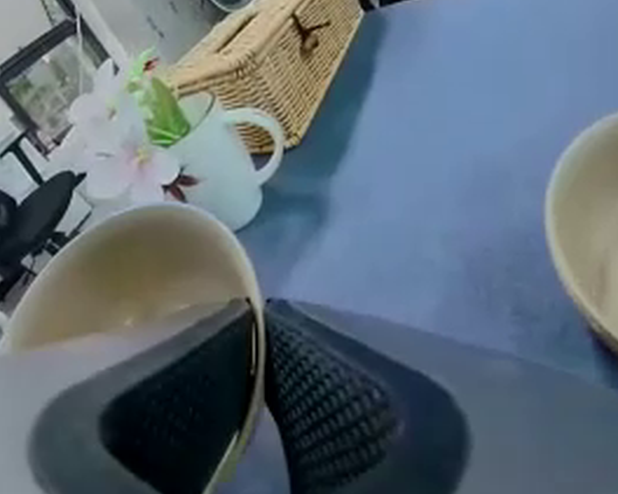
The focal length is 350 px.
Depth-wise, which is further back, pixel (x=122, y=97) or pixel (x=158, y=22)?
Pixel (x=158, y=22)
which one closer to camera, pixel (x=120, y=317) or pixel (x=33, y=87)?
Pixel (x=120, y=317)
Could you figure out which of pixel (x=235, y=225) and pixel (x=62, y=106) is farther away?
Pixel (x=62, y=106)
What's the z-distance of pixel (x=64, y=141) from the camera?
~2.07 m
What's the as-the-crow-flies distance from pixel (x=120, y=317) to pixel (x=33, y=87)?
~2.98 m
